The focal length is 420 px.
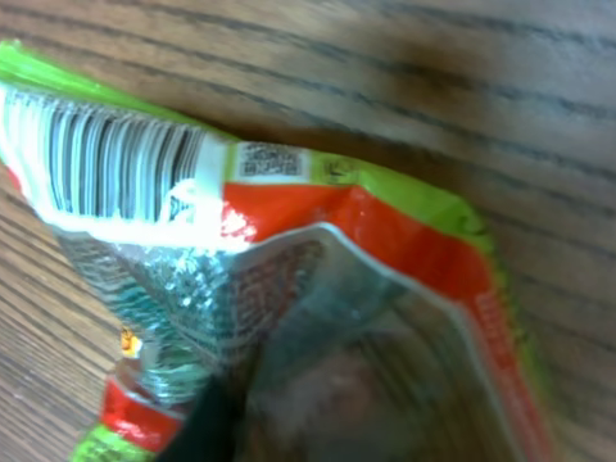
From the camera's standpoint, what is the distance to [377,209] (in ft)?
0.248

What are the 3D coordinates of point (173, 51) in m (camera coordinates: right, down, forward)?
(-0.031, -0.041, 0.092)

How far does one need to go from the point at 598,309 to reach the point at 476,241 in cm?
2.7

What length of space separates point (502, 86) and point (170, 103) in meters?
0.070

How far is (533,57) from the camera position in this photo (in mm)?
76

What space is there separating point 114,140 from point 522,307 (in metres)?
0.088

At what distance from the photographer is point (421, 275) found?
7.7 cm

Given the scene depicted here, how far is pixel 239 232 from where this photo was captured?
0.247 ft

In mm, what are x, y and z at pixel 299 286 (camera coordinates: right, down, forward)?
(-2, 10, 78)

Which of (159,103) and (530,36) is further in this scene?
(159,103)

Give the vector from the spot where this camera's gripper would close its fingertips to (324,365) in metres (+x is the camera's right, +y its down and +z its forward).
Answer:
(0.011, -0.009, -0.015)

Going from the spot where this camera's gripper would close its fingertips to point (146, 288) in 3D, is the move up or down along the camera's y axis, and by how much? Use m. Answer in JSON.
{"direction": "up", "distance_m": 0.023}

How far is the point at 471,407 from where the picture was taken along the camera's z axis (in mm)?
81

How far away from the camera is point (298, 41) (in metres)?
0.085

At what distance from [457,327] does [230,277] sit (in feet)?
0.140

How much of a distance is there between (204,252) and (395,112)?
0.046m

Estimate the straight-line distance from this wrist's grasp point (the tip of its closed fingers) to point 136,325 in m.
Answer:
0.035

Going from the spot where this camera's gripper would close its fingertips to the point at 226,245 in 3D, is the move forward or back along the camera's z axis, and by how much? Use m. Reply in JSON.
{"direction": "back", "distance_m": 0.018}

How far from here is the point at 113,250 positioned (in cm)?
8.3

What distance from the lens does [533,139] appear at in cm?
8.0

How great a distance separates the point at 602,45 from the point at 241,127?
0.222 ft

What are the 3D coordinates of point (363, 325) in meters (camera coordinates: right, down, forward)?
(0.010, 0.018, 0.079)

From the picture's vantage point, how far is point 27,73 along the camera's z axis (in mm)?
102
